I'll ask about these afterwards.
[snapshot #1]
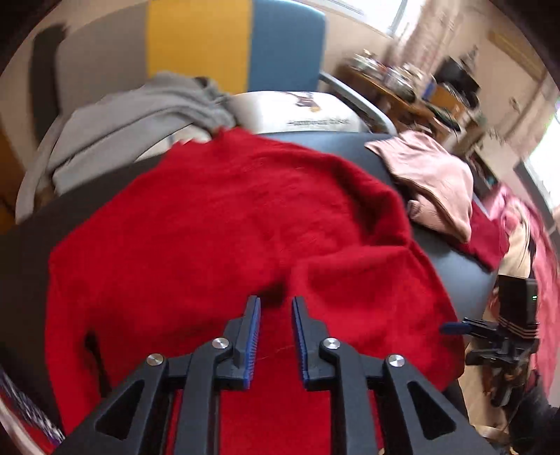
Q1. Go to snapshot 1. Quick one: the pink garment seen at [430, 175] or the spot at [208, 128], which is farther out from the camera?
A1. spot at [208, 128]

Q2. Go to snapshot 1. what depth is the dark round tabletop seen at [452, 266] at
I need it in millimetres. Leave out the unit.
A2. 328

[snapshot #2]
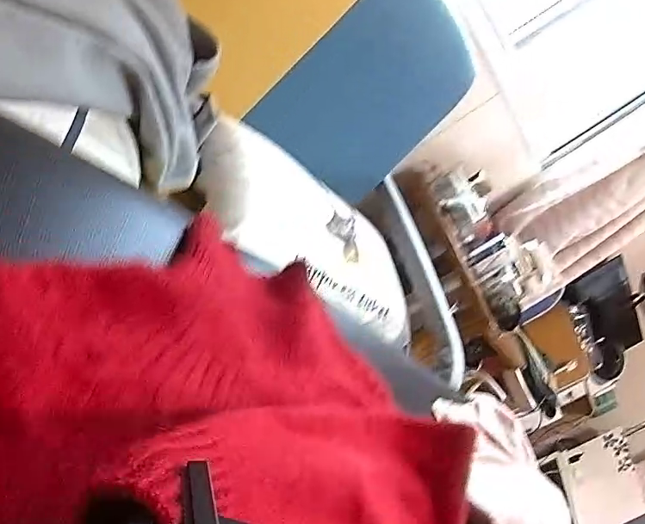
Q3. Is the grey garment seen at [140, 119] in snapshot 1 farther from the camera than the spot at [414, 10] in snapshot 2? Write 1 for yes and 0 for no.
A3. 0

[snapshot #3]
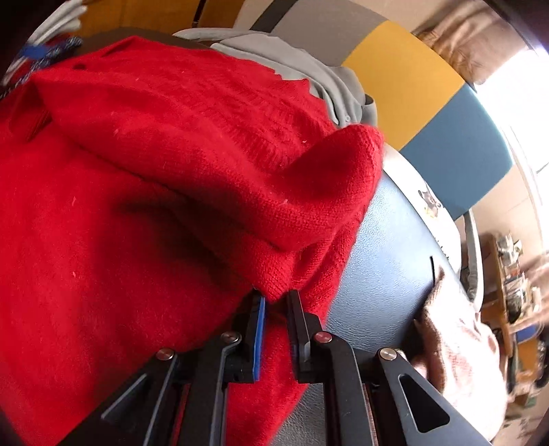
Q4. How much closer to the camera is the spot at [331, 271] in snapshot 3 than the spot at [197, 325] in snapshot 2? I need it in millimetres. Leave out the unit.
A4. 136

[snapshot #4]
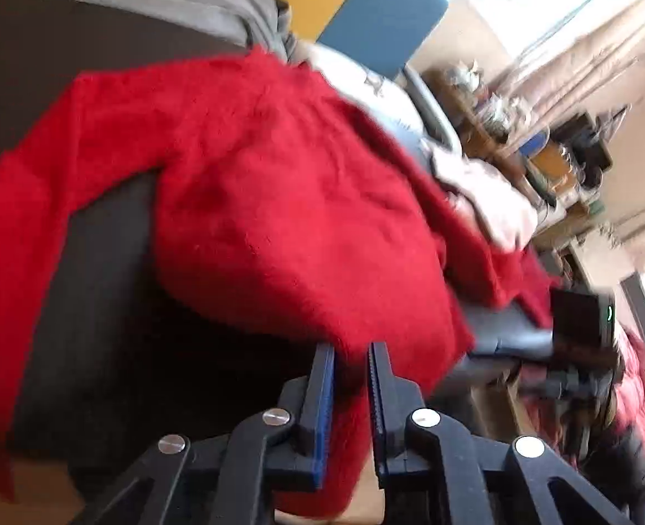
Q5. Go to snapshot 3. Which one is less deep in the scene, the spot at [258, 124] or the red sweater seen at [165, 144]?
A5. red sweater seen at [165, 144]

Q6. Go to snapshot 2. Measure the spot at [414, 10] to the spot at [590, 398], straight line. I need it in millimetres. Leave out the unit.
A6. 2676

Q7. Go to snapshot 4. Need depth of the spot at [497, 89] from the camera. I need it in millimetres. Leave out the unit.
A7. 1569

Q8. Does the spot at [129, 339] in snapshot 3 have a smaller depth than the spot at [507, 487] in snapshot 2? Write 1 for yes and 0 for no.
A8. 1

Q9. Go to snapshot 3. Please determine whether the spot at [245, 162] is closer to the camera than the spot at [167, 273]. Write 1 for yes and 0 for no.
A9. 0

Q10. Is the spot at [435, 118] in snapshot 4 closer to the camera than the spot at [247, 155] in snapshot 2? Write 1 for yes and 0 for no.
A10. 0

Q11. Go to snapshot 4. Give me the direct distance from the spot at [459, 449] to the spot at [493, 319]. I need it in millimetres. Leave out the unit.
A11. 487

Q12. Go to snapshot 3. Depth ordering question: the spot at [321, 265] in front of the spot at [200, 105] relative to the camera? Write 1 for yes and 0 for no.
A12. 1

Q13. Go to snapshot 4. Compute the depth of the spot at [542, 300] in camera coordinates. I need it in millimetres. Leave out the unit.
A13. 646

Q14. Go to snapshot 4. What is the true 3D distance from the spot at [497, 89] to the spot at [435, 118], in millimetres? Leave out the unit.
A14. 979

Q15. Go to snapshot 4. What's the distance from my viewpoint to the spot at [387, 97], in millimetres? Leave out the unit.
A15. 922

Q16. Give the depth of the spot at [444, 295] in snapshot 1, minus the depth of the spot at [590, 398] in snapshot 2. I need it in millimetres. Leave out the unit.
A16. -2544

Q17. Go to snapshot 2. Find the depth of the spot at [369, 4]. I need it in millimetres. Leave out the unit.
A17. 856

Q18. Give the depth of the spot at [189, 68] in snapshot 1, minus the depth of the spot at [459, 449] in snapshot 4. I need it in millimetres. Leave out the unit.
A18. 467

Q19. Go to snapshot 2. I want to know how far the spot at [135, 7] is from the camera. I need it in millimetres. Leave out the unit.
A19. 562

